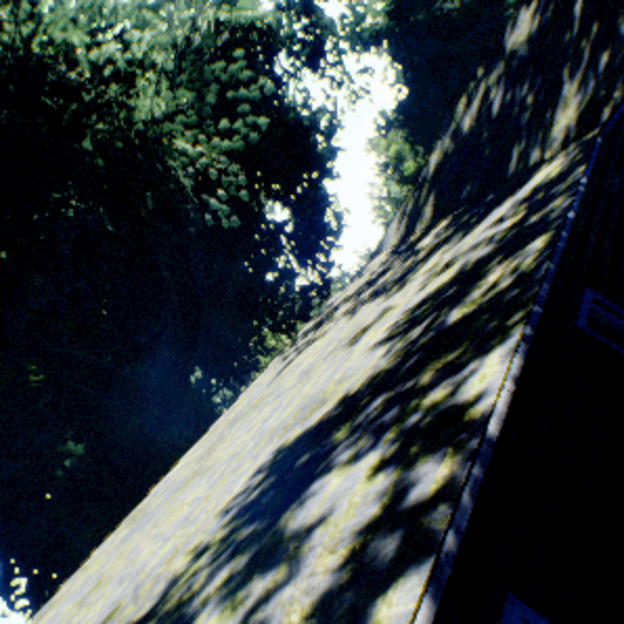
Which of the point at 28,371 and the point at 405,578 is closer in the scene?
the point at 405,578

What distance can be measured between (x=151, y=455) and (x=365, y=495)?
18.7m

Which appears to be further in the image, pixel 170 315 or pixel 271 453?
pixel 170 315

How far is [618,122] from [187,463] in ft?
40.3

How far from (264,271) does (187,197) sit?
6.37 metres

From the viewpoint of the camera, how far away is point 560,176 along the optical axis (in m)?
7.93

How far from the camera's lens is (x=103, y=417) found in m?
22.6

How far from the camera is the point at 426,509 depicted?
10.1ft

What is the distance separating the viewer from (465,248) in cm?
837

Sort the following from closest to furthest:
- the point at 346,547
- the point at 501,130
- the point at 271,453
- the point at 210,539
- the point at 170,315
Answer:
1. the point at 346,547
2. the point at 210,539
3. the point at 271,453
4. the point at 501,130
5. the point at 170,315

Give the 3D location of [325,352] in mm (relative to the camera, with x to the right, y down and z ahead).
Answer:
(158, 585, 9281)

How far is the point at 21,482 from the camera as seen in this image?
1943 centimetres

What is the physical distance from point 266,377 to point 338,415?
6068 mm

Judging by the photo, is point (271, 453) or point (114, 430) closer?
point (271, 453)

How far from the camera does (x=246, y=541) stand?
4.52 metres

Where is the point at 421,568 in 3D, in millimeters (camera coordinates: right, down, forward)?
(423, 1014, 2653)

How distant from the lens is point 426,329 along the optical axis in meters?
6.15

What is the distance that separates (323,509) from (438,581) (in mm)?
1337

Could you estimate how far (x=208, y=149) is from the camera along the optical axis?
16432mm

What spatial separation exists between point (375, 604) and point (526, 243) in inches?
170

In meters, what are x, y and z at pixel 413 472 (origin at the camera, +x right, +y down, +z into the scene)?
(0.52, 0.84, 3.54)

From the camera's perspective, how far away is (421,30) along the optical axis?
77163mm

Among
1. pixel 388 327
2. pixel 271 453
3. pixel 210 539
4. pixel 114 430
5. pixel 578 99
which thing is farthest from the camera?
pixel 114 430
